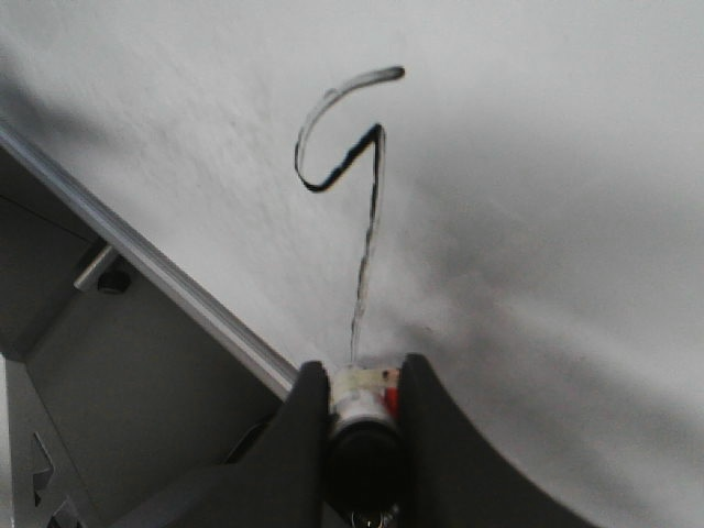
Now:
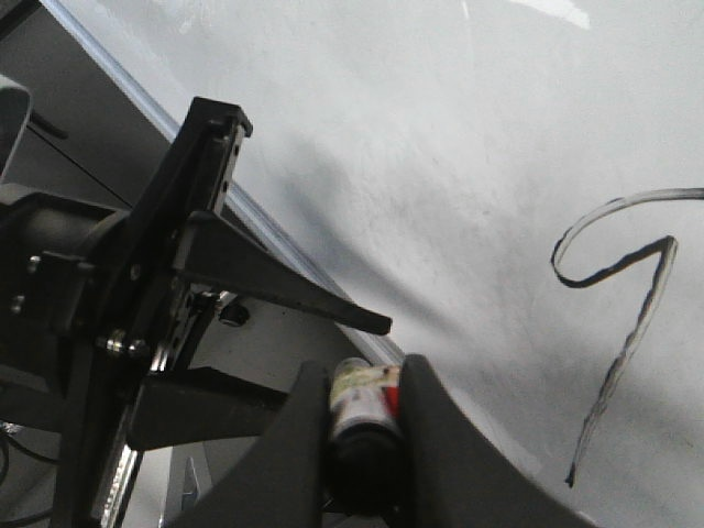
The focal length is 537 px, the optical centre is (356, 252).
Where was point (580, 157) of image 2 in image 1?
[293, 49]
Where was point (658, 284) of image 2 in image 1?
[378, 176]
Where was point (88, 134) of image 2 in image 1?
out of view
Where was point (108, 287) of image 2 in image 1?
moved
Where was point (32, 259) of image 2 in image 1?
moved
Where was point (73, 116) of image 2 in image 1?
out of view
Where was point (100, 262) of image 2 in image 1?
moved
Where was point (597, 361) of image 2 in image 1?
[350, 263]
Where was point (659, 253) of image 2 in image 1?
[373, 144]
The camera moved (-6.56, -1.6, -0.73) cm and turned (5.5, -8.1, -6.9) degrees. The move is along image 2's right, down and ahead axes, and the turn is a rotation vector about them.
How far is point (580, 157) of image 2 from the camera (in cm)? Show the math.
Match in image 1: (293, 49)
Lens distortion: small
Without the rotation = (293, 49) rotated by (-5.5, 8.1, 6.9) degrees = (391, 105)
Disparity in x = 391 − 580 = -189 px
Pixels from centre = 391 − 356 = 35 px
Depth = (focal length × move right − pixels from centre × move ahead) / disparity = (537 × (-6.56) − 35 × (-0.73)) / (-189) = (-3522.72 − (-25.55)) / (-189) = -3497.17 / (-189) = 18.5 cm
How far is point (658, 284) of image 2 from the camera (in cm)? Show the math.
Match in image 1: (378, 176)
Lens distortion: small
Without the rotation = (378, 176) rotated by (-5.5, 8.1, 6.9) degrees = (460, 235)
Disparity in x = 460 − 658 = -198 px
Pixels from centre = 460 − 356 = 104 px
Depth = (focal length × move right − pixels from centre × move ahead) / disparity = (537 × (-6.56) − 104 × (-0.73)) / (-198) = (-3522.72 − (-75.92)) / (-198) = -3446.8 / (-198) = 17.4 cm
